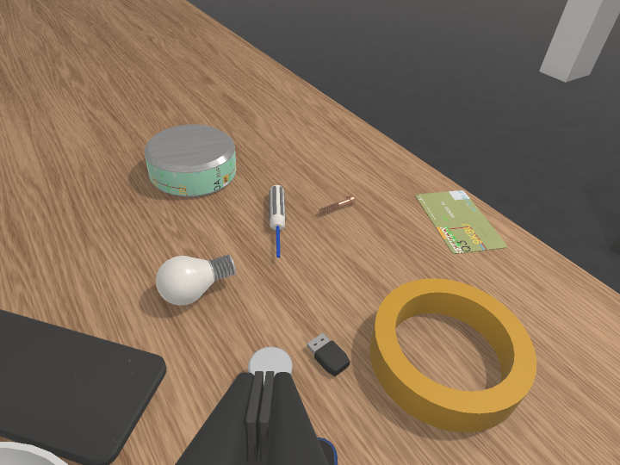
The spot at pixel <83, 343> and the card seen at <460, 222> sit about 32.5 cm from each other.
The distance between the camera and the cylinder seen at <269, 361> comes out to 27.0 cm.
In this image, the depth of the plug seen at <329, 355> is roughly 29.1 cm.
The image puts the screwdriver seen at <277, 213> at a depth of 38.9 cm.
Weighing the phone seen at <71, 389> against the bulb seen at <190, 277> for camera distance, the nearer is the phone.
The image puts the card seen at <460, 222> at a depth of 41.5 cm.
